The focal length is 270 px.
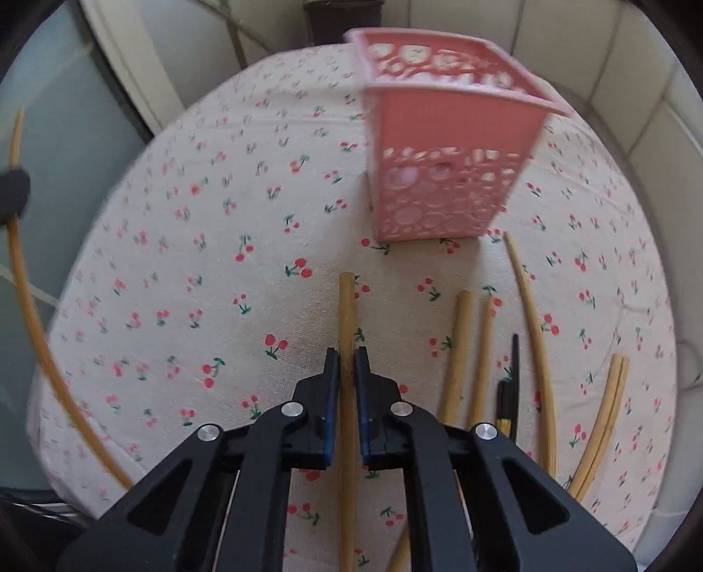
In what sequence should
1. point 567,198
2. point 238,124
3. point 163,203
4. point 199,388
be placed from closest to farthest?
point 199,388 < point 567,198 < point 163,203 < point 238,124

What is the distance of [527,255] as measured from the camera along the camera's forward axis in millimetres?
145

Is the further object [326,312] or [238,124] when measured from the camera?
[238,124]

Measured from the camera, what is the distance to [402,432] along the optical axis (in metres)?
0.07

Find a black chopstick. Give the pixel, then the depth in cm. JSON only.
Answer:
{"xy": [514, 365], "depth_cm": 12.2}

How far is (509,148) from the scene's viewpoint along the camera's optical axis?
0.08 metres

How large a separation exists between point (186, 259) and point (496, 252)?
20.5 cm

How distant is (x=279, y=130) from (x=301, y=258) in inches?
5.54

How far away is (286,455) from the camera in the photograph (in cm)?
6.4

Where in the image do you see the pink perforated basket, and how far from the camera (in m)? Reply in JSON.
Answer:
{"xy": [448, 175], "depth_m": 0.103}

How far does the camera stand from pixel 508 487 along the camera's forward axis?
4.4 centimetres

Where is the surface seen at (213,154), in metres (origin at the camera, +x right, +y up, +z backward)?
(-0.124, 0.127, -0.207)

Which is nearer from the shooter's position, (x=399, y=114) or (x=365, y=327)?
(x=399, y=114)

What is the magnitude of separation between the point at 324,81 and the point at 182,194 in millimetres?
193

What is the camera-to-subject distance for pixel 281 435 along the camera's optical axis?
6.6 centimetres

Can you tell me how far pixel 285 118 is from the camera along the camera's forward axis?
0.21m

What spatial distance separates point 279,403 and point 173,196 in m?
0.20

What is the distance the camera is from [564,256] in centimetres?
14.3

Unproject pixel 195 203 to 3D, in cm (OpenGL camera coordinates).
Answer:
(-12.1, 7.0, -18.4)
